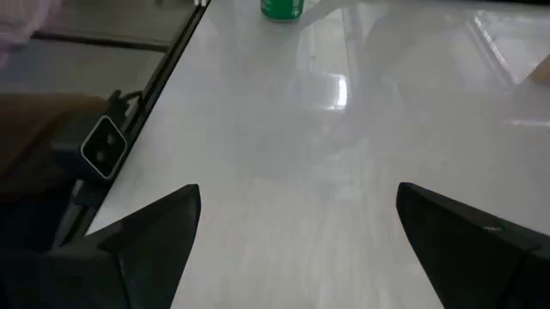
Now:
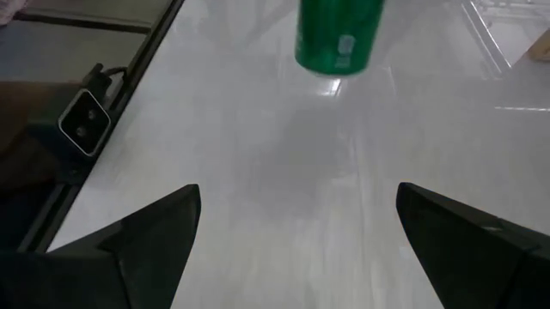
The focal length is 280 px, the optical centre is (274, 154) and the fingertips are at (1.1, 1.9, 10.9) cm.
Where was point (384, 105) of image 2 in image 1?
[388, 116]
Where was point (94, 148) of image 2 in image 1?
[112, 171]
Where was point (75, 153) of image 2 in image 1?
[94, 176]
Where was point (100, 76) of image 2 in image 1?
[119, 102]
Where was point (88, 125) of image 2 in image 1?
[106, 150]
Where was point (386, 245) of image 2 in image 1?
[388, 252]
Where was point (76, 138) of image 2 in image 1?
[95, 163]
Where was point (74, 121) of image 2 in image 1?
[94, 147]
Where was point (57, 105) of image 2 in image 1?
[79, 131]
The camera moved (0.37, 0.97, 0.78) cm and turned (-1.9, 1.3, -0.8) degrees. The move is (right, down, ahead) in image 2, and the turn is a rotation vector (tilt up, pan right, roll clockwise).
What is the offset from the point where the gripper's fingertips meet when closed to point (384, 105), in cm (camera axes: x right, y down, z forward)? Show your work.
Same point in image 1: (388, 116)
Lens distortion: small
Without the rotation = (388, 116) rotated by (1.9, -1.3, 0.8) degrees = (382, 108)
Parallax in y = 108 - 105 = 3 px, too small to triangulate
Estimated depth: about 29.8 cm
Right of the camera = (x - centre x) * depth / focal length = (384 - 274) * 29.8 / 280 = 11.7 cm
Down from the camera = (y - centre y) * depth / focal length = (105 - 154) * 29.8 / 280 = -5.2 cm
Offset = (right, down, depth) - fingertips = (11.7, -5.2, 29.8) - (1.1, 1.9, 10.9) = (10.6, -7.1, 18.9) cm
If I closed now, would that point be between the fingertips? no
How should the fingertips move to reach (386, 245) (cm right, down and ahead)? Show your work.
Same point in image 1: (388, 252)
Lens distortion: small
Without the rotation = (388, 252) rotated by (1.9, -1.3, 0.8) degrees = (378, 242)
Parallax in x = 378 - 386 = -8 px, too small to triangulate
Estimated depth: about 21.3 cm
Right of the camera = (x - centre x) * depth / focal length = (386 - 274) * 21.3 / 280 = 8.5 cm
Down from the camera = (y - centre y) * depth / focal length = (245 - 154) * 21.3 / 280 = 6.9 cm
Offset = (right, down, depth) - fingertips = (8.5, 6.9, 21.3) - (1.1, 1.9, 10.9) = (7.4, 5.0, 10.4) cm
If I closed now, would that point be between the fingertips? no
